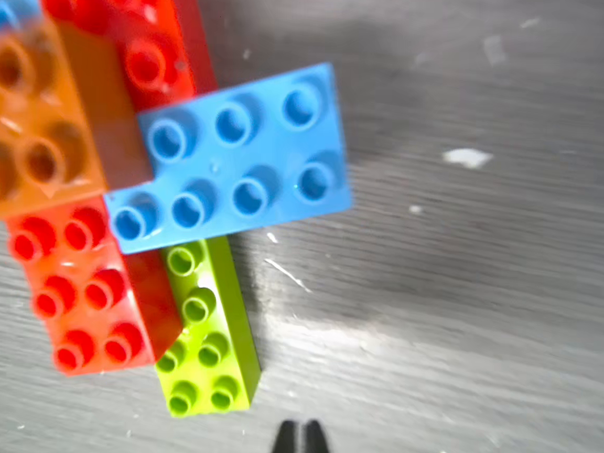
In the left-right direction, the orange-brown square at pixel x=29, y=131 is displaced from the claw by six centimetres left.
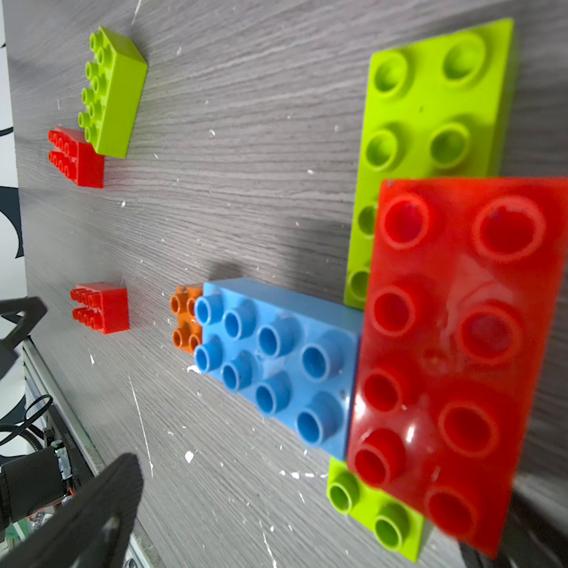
In the left-right direction, the lime brick at pixel x=427, y=112 is displaced from the claw by three centimetres right.
